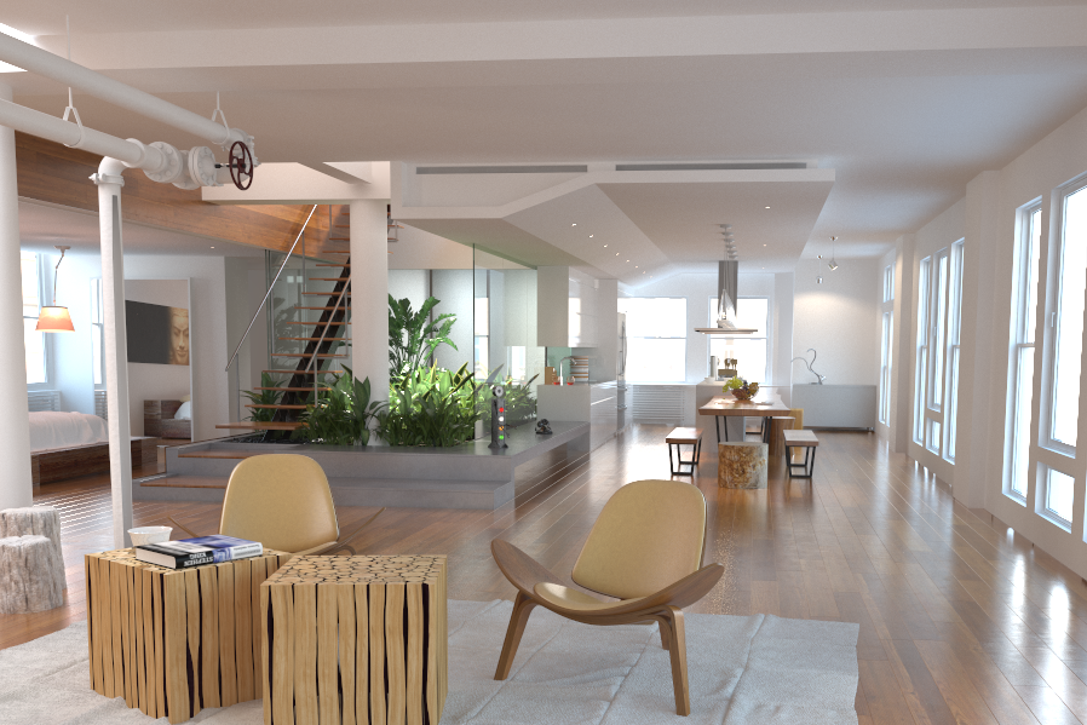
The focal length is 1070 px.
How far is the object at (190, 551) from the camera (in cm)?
383.1
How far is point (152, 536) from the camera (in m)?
3.90
